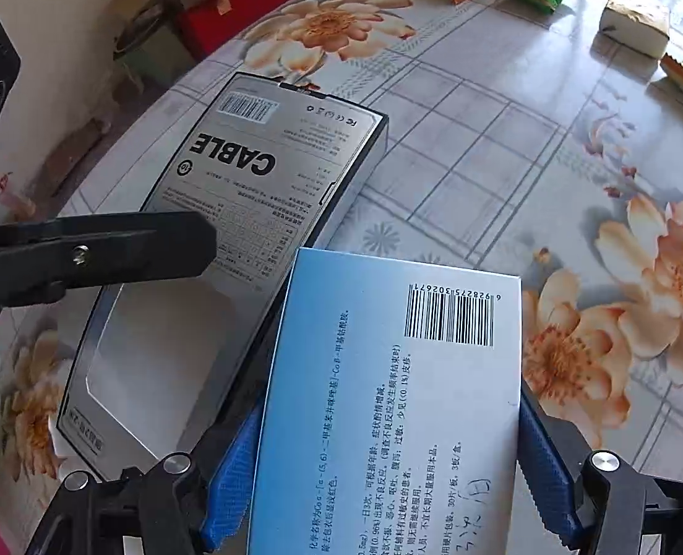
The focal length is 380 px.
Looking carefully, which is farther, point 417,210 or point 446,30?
point 446,30

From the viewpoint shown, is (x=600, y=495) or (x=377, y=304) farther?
(x=377, y=304)

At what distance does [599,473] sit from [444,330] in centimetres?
5.3

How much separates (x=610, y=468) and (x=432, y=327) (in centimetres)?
5.7

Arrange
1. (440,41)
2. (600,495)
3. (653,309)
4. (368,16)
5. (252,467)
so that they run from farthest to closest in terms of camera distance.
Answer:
(368,16) > (440,41) > (653,309) > (252,467) > (600,495)

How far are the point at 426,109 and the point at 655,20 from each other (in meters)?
0.215

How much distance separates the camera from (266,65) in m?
0.196

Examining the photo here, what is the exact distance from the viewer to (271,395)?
0.303 feet

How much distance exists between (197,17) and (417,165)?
89.7cm

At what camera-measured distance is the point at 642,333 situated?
106 millimetres

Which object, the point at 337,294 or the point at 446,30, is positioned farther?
the point at 446,30

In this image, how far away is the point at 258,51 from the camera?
20.5 cm

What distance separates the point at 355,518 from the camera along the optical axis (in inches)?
3.02

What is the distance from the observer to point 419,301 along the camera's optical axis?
99mm

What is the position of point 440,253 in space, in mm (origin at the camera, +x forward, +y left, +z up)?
(133, -36, 9)

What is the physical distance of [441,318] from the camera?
97 millimetres

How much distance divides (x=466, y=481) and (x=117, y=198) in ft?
0.678

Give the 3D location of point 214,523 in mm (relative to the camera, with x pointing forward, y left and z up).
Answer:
(62, 27, -48)

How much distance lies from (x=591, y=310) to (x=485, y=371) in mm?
59

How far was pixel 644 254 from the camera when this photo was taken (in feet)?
0.379

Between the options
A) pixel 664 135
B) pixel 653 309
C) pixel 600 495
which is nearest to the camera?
pixel 600 495

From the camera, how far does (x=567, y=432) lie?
73mm

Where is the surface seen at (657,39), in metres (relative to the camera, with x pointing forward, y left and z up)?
(0.156, -0.211, 0.174)
